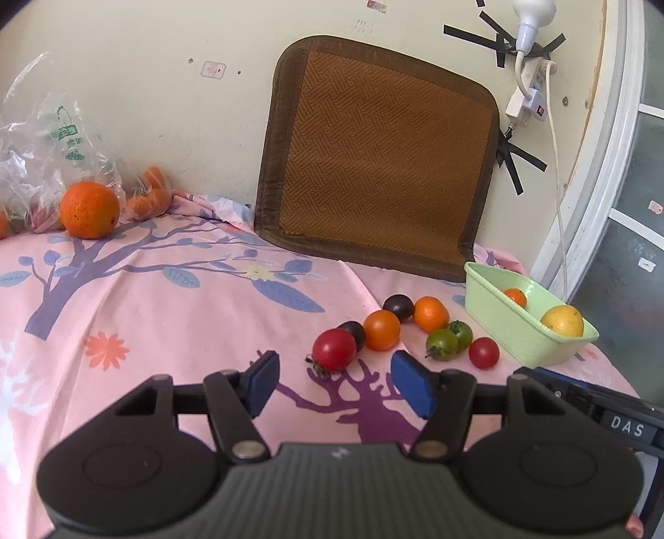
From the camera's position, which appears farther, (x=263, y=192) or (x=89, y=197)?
(x=263, y=192)

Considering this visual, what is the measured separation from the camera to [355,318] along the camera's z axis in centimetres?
27.8

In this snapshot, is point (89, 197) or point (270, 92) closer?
point (89, 197)

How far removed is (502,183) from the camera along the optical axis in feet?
1.726

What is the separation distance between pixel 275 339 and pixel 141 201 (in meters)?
0.280

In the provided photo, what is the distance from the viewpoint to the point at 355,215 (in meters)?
0.470

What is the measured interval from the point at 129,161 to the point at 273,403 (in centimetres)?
42.7

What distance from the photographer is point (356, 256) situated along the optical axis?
421 millimetres

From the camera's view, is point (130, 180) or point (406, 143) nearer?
point (130, 180)

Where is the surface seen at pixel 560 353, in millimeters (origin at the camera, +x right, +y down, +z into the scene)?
(248, 77, 276)

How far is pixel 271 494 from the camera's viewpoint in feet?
0.148

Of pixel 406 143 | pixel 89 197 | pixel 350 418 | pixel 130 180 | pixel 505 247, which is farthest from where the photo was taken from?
pixel 505 247

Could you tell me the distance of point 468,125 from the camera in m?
0.434

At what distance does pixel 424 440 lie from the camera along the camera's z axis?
0.207 feet

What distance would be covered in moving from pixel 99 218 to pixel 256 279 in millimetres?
184

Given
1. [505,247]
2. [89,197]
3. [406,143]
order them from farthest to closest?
[505,247]
[406,143]
[89,197]

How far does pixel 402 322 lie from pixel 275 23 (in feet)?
1.427

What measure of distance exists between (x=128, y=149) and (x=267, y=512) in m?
0.499

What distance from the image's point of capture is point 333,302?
0.290 meters

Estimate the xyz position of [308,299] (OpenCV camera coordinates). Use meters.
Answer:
(-0.029, 0.012, 0.284)

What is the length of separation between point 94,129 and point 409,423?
0.550 metres

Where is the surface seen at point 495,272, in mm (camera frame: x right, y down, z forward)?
(224, -19, 405)

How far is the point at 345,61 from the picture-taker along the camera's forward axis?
355 mm
